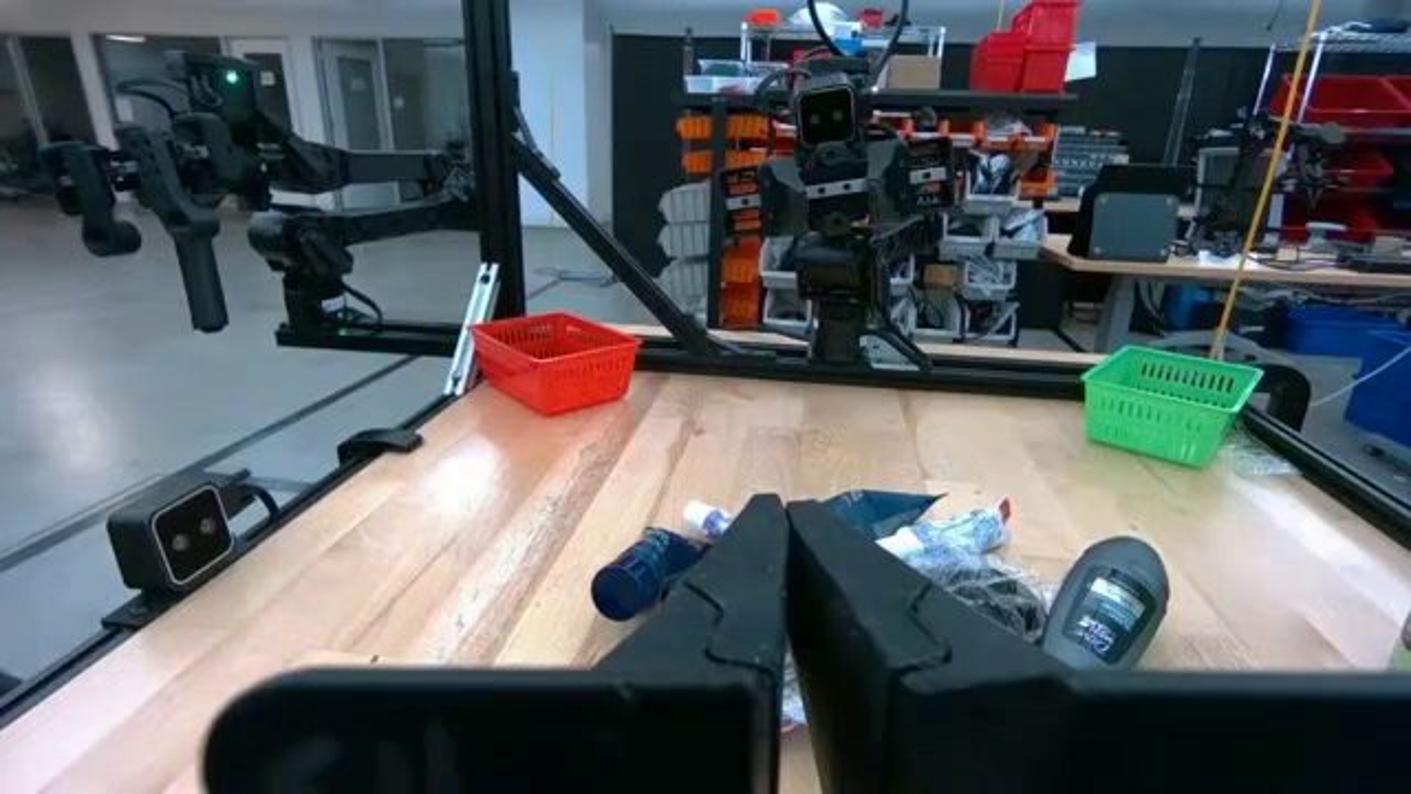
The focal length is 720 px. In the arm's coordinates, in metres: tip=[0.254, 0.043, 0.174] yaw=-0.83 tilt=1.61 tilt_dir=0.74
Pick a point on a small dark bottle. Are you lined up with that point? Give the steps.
Small dark bottle: pixel (1103, 605)
Spot straight below the gripper: below the picture
Gap right in the picture ~ 0.182 m
Gap up in the picture ~ 0.196 m
Picture right, in the arm's axes = (cos(yaw), sin(yaw)) = (cos(-0.83), sin(-0.83)) = (0.675, -0.738)
Picture up, in the arm's axes = (-sin(yaw), cos(yaw)) = (0.738, 0.675)
Move = gap right * picture right + gap up * picture up = 0.182 * (0.675, -0.738) + 0.196 * (0.738, 0.675) = (0.267, -0.002) m
New position = tip + move = (0.254, 0.043) + (0.267, -0.002) = (0.521, 0.041) m
Length of the move = sqrt(0.267**2 + (-0.002)**2) = 0.267 m
Lined up (within 0.02 m)? 0.267 >= 0.02, so no
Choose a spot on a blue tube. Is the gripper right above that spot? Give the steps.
Blue tube: pixel (642, 576)
Spot straight below the gripper: below the picture
Gap right in the picture ~ -0.041 m
Gap up in the picture ~ 0.215 m
Picture right, in the arm's axes = (cos(yaw), sin(yaw)) = (cos(-0.83), sin(-0.83)) = (0.675, -0.738)
Picture up, in the arm's axes = (-sin(yaw), cos(yaw)) = (0.738, 0.675)
Move = gap right * picture right + gap up * picture up = -0.041 * (0.675, -0.738) + 0.215 * (0.738, 0.675) = (0.131, 0.175) m
New position = tip + move = (0.254, 0.043) + (0.131, 0.175) = (0.385, 0.218) m
Length of the move = sqrt(0.131**2 + 0.175**2) = 0.219 m
Lined up (within 0.02 m)? 0.219 >= 0.02, so no
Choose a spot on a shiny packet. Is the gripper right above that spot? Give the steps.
Shiny packet: pixel (944, 532)
Spot straight below the gripper: below the picture
Gap right in the picture ~ 0.137 m
Gap up in the picture ~ 0.293 m
Picture right, in the arm's axes = (cos(yaw), sin(yaw)) = (cos(-0.83), sin(-0.83)) = (0.675, -0.738)
Picture up, in the arm's axes = (-sin(yaw), cos(yaw)) = (0.738, 0.675)
Move = gap right * picture right + gap up * picture up = 0.137 * (0.675, -0.738) + 0.293 * (0.738, 0.675) = (0.309, 0.097) m
New position = tip + move = (0.254, 0.043) + (0.309, 0.097) = (0.563, 0.140) m
Length of the move = sqrt(0.309**2 + 0.097**2) = 0.324 m
Lined up (within 0.02 m)? 0.324 >= 0.02, so no
